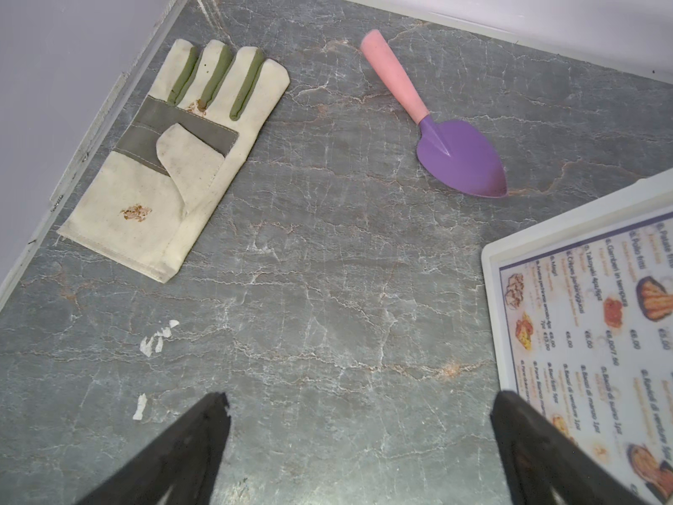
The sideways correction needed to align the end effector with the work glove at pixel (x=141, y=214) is 22 cm to the left.
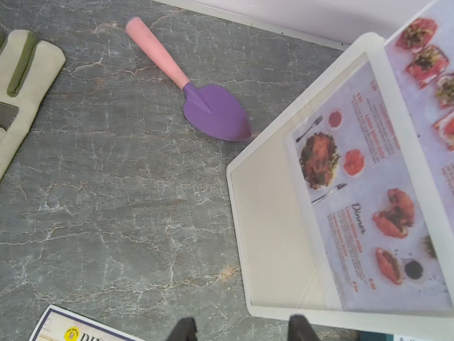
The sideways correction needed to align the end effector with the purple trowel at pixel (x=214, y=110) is 3 cm to the left.
